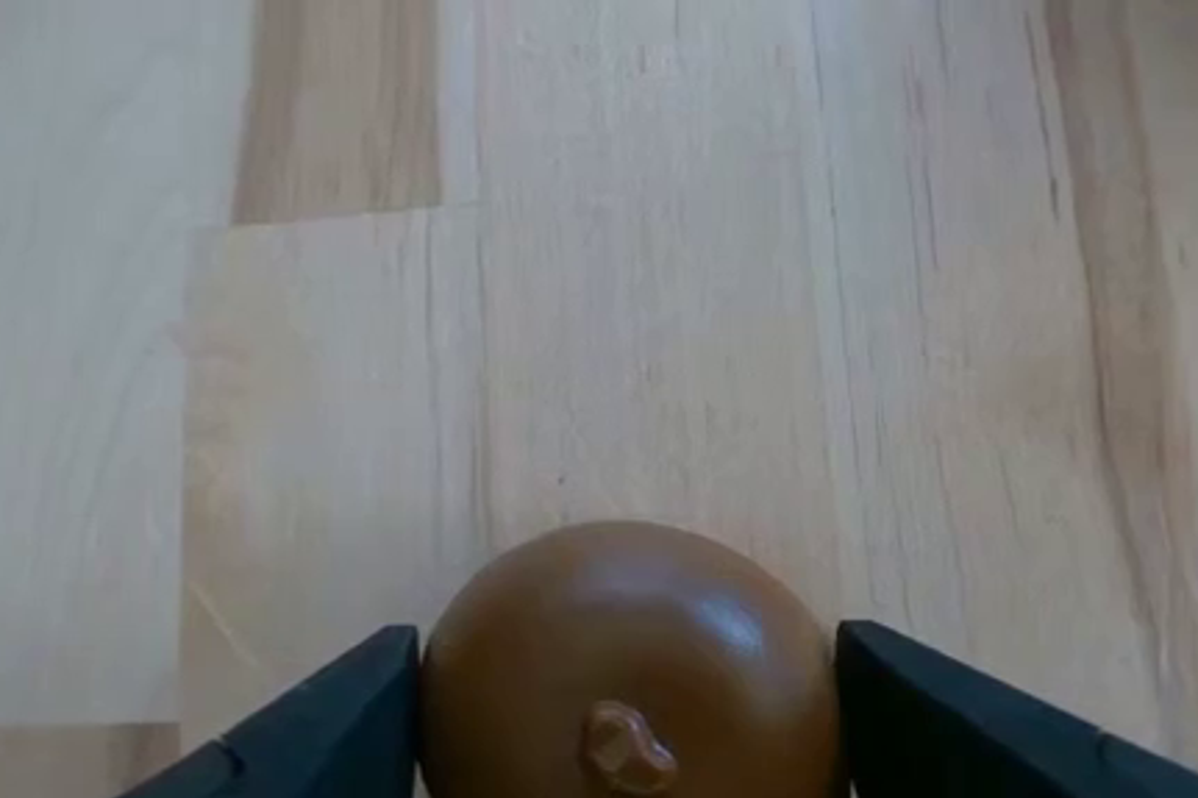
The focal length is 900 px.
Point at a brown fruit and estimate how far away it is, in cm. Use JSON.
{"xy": [635, 774], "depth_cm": 8.0}
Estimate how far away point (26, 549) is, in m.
0.124
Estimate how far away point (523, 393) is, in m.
0.118
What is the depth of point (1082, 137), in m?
0.113
